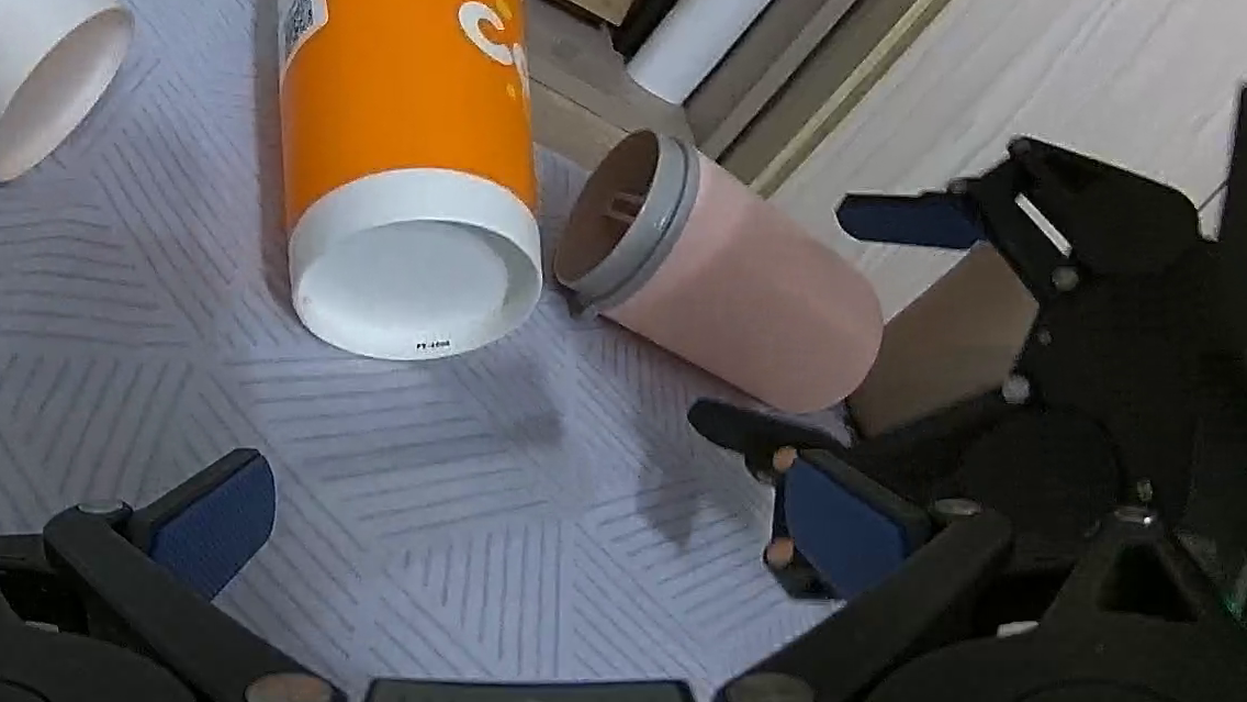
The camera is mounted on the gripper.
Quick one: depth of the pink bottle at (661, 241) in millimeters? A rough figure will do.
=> 241 millimeters
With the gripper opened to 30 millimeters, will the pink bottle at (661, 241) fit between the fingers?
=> No
